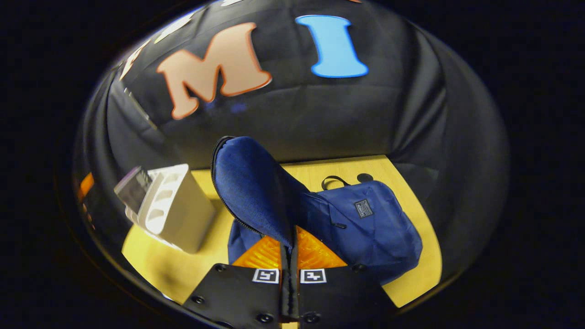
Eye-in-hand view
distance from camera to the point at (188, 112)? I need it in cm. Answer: 38.6 centimeters
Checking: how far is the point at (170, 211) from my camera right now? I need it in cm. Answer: 22.9 centimeters
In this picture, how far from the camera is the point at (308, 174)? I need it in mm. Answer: 517 millimeters
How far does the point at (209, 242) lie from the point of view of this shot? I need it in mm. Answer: 308 millimeters
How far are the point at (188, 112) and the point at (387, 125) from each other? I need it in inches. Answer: 27.3 inches
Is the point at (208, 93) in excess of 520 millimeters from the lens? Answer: no
